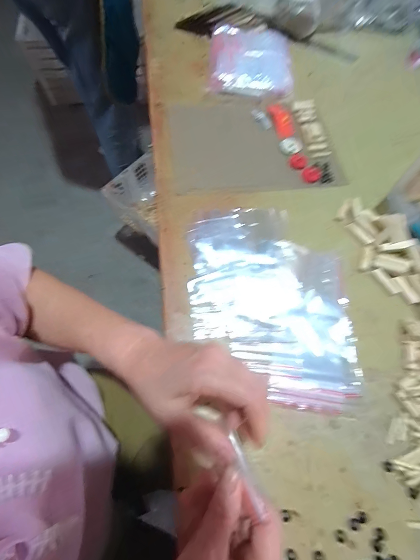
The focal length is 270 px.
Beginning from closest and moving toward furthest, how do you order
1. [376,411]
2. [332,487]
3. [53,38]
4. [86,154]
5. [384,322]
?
1. [332,487]
2. [376,411]
3. [384,322]
4. [53,38]
5. [86,154]

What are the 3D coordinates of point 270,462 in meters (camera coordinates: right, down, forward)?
(0.064, 0.194, 0.287)

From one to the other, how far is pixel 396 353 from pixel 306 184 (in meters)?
0.286

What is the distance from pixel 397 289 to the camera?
371 mm

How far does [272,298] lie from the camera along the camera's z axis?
35.7 cm

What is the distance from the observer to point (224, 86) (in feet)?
1.711

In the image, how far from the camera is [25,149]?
1.745 meters

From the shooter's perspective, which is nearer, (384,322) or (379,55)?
(384,322)

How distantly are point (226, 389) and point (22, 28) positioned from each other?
2270mm

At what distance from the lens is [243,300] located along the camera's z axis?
1.158 ft

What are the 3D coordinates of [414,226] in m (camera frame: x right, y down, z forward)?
(0.298, -0.077, 0.393)

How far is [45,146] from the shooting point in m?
1.733

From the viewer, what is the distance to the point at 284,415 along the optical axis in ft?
0.998

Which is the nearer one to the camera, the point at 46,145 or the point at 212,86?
the point at 212,86

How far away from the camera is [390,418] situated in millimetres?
308

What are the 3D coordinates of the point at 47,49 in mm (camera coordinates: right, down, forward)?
(-914, -1294, 1516)

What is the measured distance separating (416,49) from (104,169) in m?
1.546

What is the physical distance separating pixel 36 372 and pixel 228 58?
62.9 centimetres

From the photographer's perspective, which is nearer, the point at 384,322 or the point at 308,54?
the point at 384,322

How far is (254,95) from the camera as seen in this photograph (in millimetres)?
524

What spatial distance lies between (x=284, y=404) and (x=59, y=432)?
0.767 ft

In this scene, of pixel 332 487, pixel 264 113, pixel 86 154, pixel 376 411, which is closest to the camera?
pixel 332 487

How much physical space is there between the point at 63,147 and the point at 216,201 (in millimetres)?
1744
